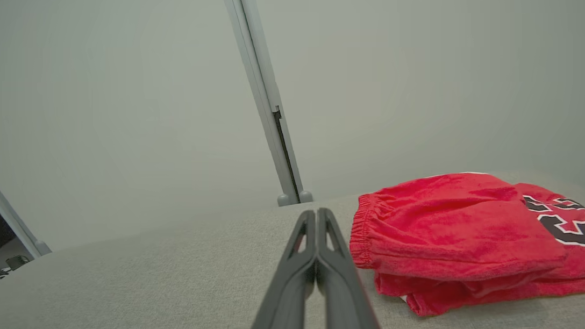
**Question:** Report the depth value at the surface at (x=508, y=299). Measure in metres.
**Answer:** 0.195

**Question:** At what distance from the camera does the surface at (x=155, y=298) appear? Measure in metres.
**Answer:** 0.314

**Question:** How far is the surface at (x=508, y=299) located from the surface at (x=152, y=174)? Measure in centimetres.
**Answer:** 92.5

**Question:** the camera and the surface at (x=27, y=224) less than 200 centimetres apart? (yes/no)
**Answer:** Yes.

